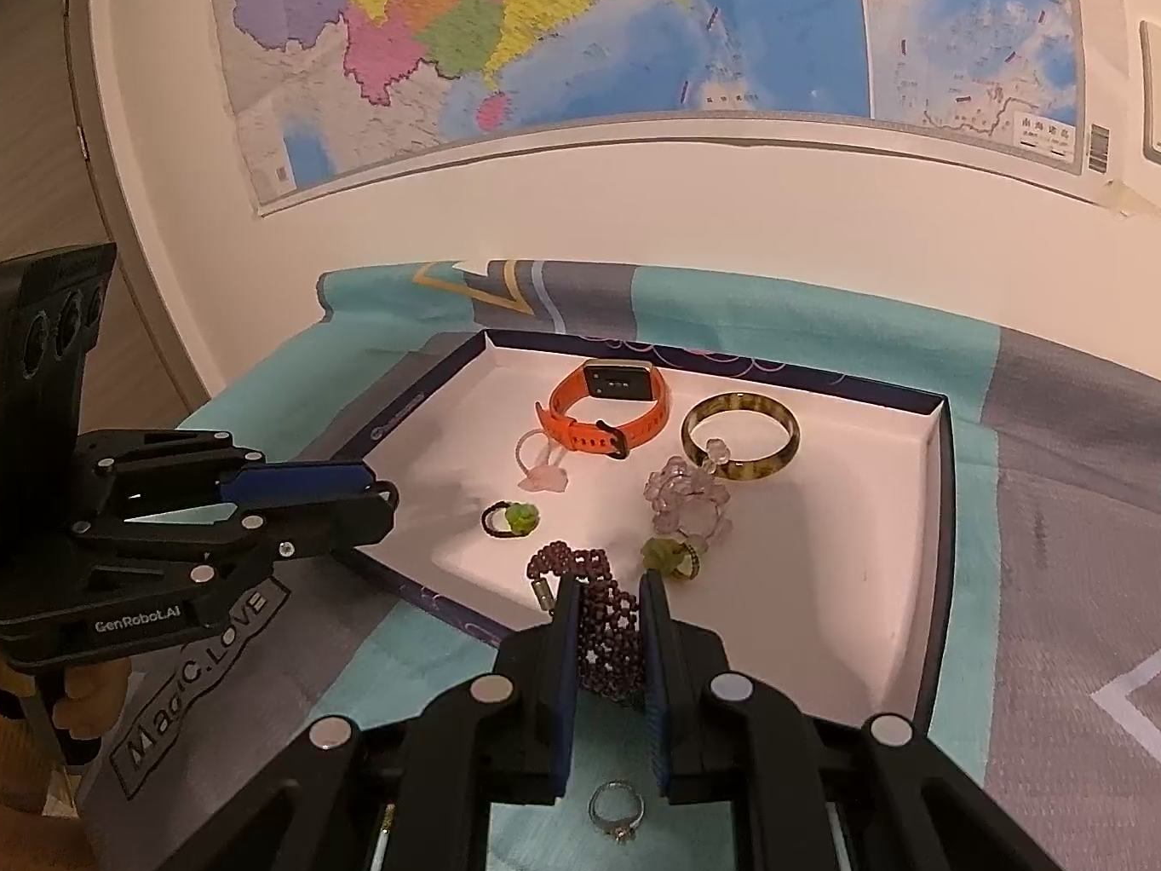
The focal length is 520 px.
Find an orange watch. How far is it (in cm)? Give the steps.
Location: (637, 382)
Endpoints: (560, 444), (658, 369)
Size in the image = sqrt((658 - 560)^2 + (444 - 369)^2) = 123 px
True size ≈ 7.0 cm
Depth = focal length * true size / size in the image = 520 * 7.0 / 123 = 29.6 cm
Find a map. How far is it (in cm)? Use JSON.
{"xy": [429, 27], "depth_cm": 30.2}
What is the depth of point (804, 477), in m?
0.241
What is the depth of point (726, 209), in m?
0.310
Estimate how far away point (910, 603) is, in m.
0.180
